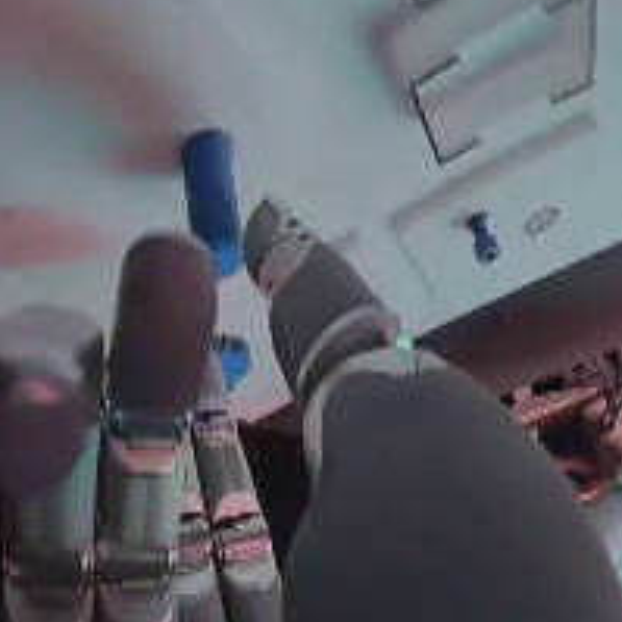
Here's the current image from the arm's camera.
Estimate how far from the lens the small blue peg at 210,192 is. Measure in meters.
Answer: approximately 0.127 m
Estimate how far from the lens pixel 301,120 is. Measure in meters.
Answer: approximately 0.151 m
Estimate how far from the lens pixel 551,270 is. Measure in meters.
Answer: approximately 0.310 m
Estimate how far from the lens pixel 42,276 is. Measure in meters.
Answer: approximately 0.163 m
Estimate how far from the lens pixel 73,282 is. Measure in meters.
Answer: approximately 0.174 m
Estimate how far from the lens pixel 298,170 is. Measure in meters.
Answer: approximately 0.170 m
